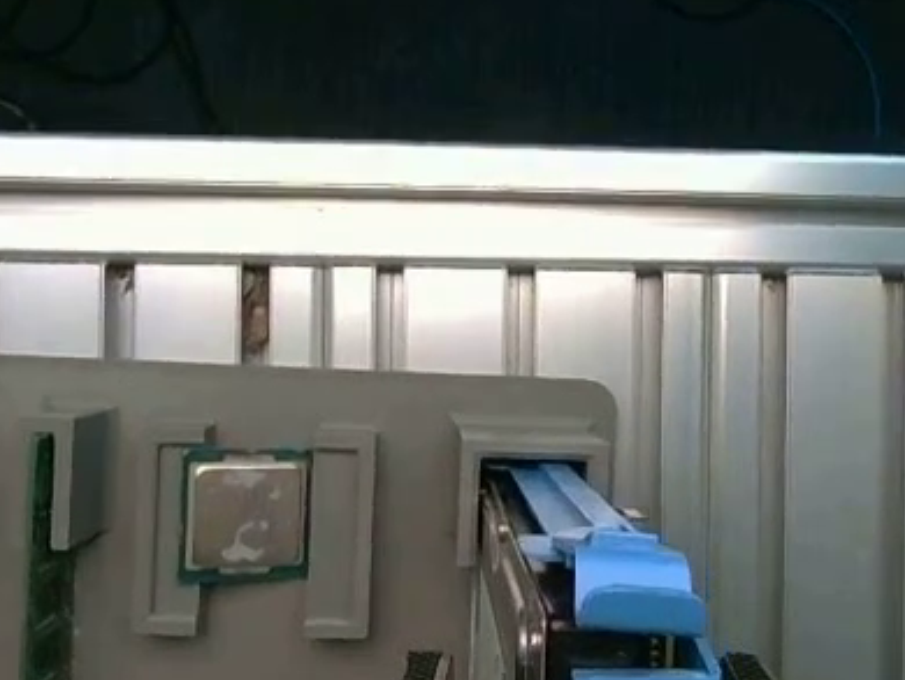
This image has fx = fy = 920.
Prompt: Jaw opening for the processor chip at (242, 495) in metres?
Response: 0.033 m.

